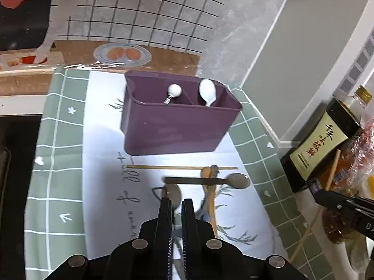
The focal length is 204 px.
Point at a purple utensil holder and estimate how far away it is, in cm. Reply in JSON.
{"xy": [174, 128], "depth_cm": 30.5}
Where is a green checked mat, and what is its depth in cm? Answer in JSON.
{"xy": [58, 157], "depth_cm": 27.1}
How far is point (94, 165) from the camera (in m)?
0.287
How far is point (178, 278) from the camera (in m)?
0.217
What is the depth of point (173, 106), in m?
0.273
